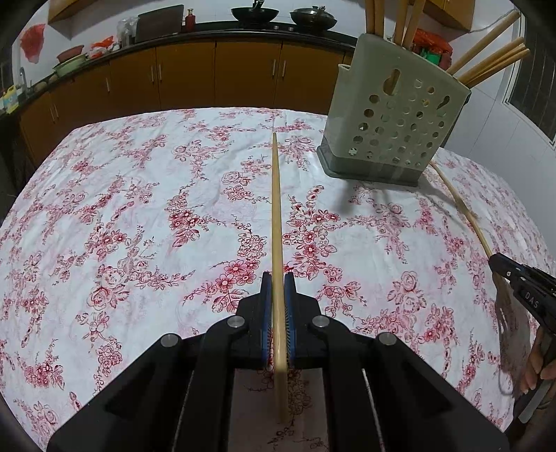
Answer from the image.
Of the spot at [331, 384] and the spot at [276, 126], nearest the camera position is the spot at [331, 384].
Comparing how far the spot at [174, 67] and the spot at [136, 229] are from the camera, the farther is the spot at [174, 67].
Ranking the spot at [139, 216] and the spot at [129, 96] by depth, the farther comes out as the spot at [129, 96].
